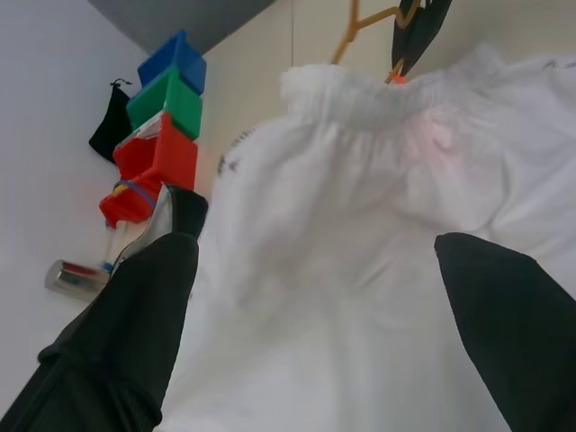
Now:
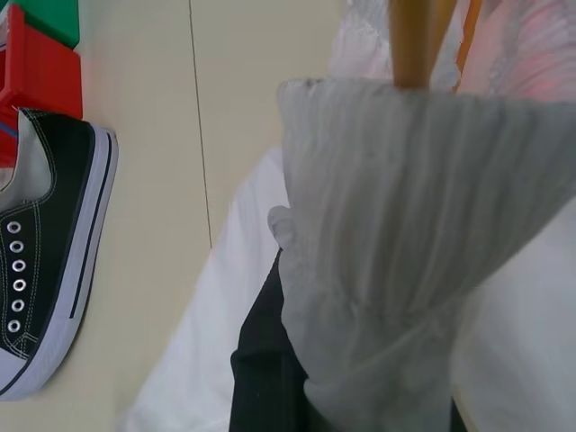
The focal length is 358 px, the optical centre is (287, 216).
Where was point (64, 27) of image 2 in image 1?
[191, 127]
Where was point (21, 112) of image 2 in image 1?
[164, 186]
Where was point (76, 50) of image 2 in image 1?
[195, 142]
